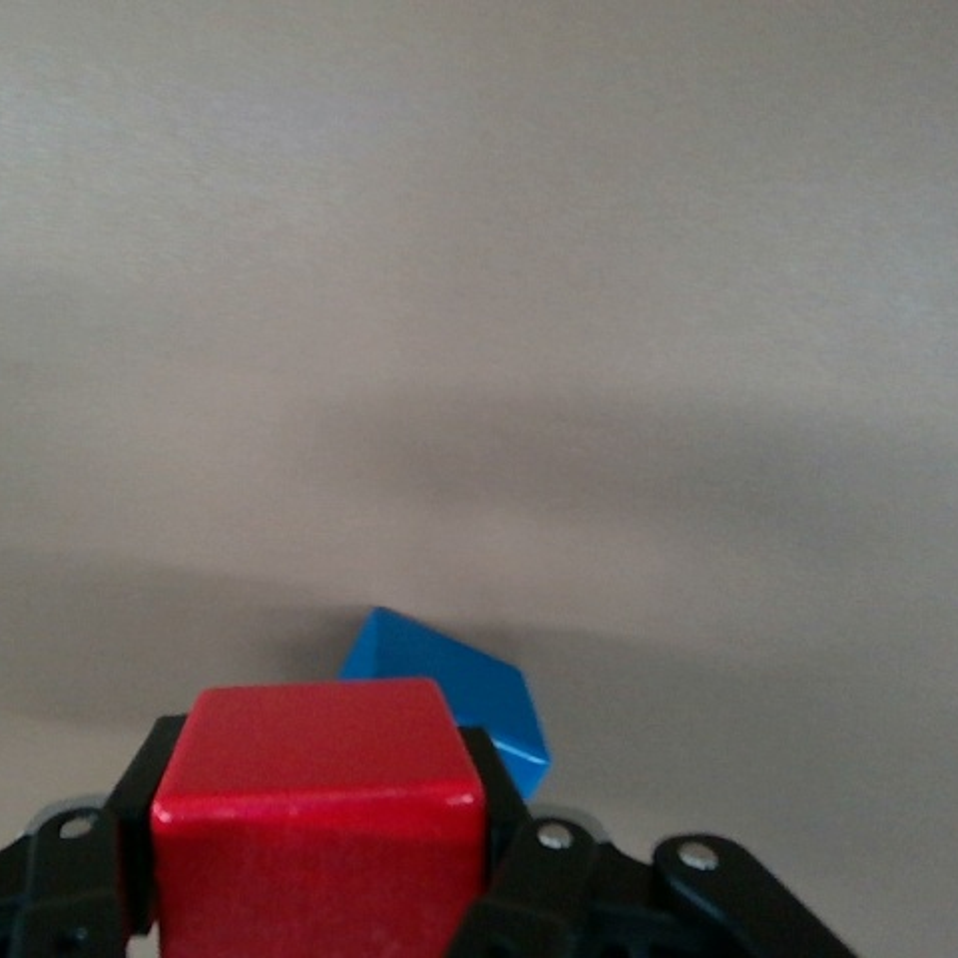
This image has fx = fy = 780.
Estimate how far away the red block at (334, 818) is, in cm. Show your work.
Physical size ≈ 5.0 cm
Edge pixels: (152, 818), (483, 818)
Size in the image = 483 − 152 = 331 px
Distance from the camera = focal length × physical size ÷ size in the image = 780 × 5.0 ÷ 331 = 11.8 cm
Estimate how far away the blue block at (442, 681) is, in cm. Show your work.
Physical size ≈ 5.8 cm
Edge pixels: (362, 629), (546, 749)
Size in the image = √((546 − 362)² + (749 − 629)²) = 220 px
Distance from the camera = focal length × physical size ÷ size in the image = 780 × 5.8 ÷ 220 = 20.6 cm
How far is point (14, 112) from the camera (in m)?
0.200
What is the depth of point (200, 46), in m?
0.195
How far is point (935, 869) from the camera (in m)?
0.241
